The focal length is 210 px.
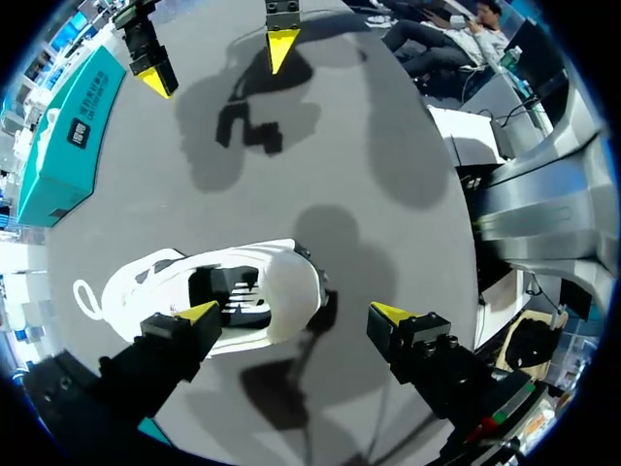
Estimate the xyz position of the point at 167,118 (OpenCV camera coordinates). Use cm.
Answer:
(-21.8, -18.1, 23.8)

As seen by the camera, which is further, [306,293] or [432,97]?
[432,97]

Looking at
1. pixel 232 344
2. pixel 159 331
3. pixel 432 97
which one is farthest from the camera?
pixel 432 97

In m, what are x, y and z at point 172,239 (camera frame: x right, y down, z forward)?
(-0.166, 0.009, 0.223)

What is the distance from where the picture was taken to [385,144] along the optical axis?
0.237 metres

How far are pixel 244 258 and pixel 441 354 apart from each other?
126mm

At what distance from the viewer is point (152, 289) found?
12.2 cm

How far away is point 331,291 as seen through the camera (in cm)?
22.1

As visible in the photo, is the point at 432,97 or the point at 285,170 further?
the point at 432,97

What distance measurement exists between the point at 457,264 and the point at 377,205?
148 millimetres

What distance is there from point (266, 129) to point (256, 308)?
0.209 metres

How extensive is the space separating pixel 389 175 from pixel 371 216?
6.1 cm

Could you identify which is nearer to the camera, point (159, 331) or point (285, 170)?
point (159, 331)

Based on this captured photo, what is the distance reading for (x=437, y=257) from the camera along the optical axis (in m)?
0.225

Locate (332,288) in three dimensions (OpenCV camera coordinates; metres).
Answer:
(0.032, 0.063, 0.221)

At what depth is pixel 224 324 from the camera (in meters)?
0.170

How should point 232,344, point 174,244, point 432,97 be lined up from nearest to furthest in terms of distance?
point 232,344 < point 174,244 < point 432,97

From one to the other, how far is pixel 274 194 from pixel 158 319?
18.4 cm

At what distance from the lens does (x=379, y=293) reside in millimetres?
221

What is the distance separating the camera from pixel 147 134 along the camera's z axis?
235 millimetres

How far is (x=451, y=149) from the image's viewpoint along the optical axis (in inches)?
18.27

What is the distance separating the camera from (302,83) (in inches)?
9.60

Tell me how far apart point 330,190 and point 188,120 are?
9.17 inches
